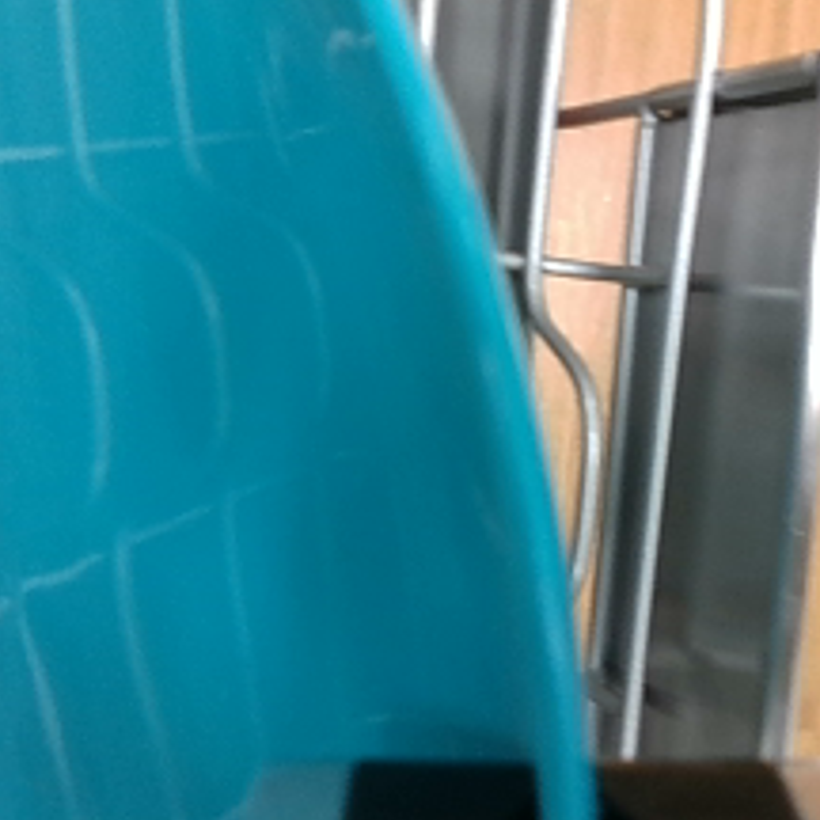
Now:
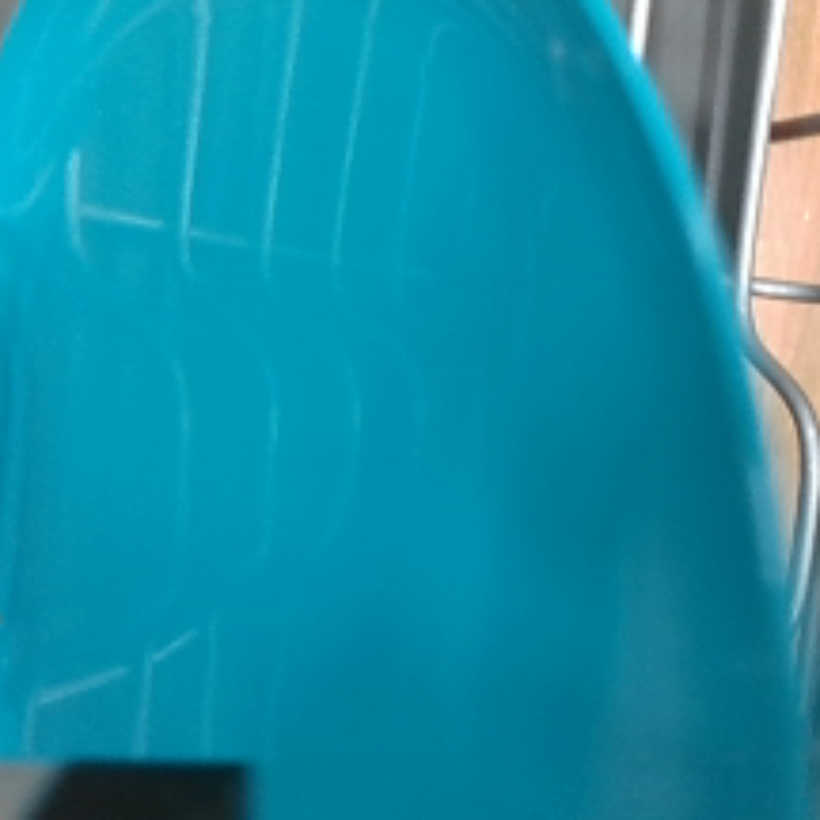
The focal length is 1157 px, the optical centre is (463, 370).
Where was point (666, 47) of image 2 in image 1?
[461, 34]
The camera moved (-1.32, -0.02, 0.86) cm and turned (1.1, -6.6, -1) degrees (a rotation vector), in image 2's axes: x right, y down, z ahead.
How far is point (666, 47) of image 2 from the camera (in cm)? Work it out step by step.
Match in image 1: (461, 34)
Lens distortion: small
With the camera's turn undone = (461, 34) rotated by (-1.1, 6.6, 1) degrees = (600, 57)
Shift in x = 600 - 666 = -66 px
Pixels from centre = 600 - 463 = 137 px
Depth = (focal length * move right - pixels from centre * move ahead) / shift = (1157 * (-1.32) - 137 * 0.86) / (-66) = (-1527.24 - 117.82) / (-66) = -1645.06 / (-66) = 24.9 cm
